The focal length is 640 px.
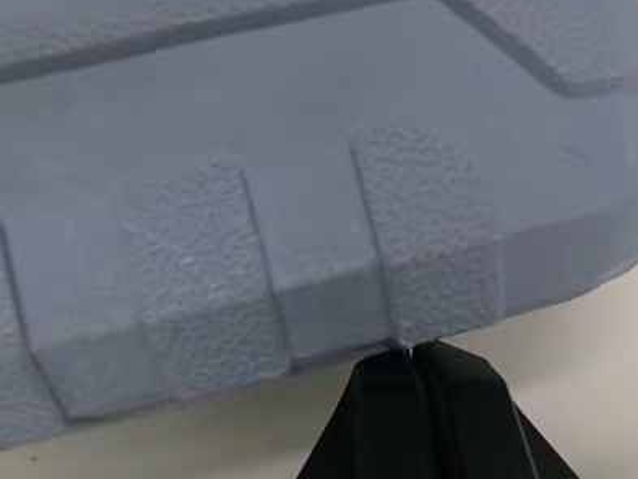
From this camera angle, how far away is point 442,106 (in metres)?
0.071

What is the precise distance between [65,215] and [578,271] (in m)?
0.059

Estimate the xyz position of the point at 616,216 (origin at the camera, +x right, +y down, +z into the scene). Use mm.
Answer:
(34, -3, 71)

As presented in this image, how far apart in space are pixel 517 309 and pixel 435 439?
0.75 inches

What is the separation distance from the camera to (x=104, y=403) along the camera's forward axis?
0.238 ft

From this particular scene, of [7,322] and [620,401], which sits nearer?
[7,322]

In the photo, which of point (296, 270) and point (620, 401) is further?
point (620, 401)

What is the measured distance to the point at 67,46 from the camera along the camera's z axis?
0.073 meters

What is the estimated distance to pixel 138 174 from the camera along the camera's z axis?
0.231ft

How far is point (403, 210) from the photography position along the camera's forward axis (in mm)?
69

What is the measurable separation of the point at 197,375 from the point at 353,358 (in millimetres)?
18

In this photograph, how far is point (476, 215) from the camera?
6.9cm

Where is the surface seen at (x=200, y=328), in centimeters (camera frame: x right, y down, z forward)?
(-1.3, 1.0, 6.8)

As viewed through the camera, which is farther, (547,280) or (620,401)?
(620,401)

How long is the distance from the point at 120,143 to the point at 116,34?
0.012 meters

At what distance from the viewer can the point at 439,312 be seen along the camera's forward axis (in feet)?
0.234

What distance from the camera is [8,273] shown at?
0.069 metres

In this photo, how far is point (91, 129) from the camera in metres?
0.072

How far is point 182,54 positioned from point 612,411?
88 mm

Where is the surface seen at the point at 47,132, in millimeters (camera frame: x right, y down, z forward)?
(-29, -11, 72)
